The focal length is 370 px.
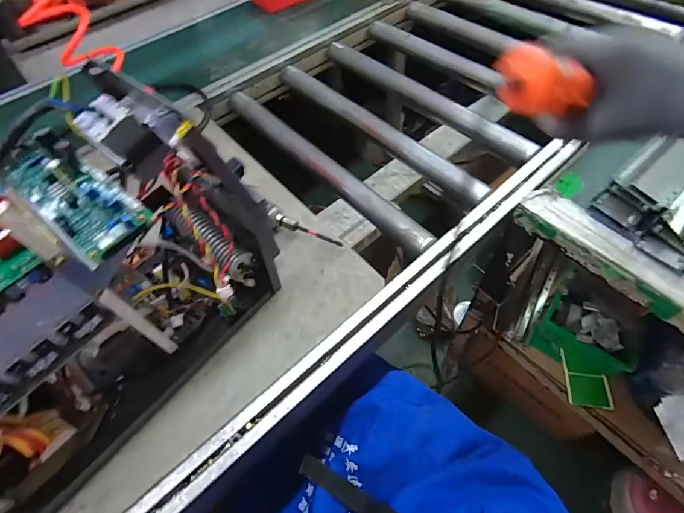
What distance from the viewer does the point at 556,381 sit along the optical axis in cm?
80.9

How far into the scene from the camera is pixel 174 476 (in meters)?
0.437

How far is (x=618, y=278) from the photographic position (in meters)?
0.521

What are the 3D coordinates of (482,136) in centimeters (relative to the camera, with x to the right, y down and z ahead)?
(28.8, -24.8, 75.3)

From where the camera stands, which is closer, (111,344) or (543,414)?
(111,344)

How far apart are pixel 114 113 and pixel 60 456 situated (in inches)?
15.22

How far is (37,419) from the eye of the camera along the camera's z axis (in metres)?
0.431

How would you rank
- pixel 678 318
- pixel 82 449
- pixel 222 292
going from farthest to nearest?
pixel 678 318
pixel 82 449
pixel 222 292

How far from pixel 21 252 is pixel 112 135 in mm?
139

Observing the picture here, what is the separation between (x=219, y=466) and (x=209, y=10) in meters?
1.243

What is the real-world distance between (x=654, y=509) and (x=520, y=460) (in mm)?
607

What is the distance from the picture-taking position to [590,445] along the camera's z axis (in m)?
0.956

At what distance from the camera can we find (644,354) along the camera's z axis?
29.56 inches

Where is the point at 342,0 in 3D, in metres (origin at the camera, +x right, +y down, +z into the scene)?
(0.000, -0.750, 1.053)

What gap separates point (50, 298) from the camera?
0.336 metres

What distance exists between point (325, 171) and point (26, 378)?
532mm

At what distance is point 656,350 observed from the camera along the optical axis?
0.738 metres

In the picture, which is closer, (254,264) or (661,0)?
(254,264)

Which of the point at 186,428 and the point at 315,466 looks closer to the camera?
the point at 186,428

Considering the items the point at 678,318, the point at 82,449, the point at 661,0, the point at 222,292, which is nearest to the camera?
the point at 222,292

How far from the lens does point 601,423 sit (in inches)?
30.62

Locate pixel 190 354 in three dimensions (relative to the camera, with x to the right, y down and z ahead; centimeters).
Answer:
(-19.8, 12.6, 49.8)

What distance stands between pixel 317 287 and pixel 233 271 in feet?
0.450
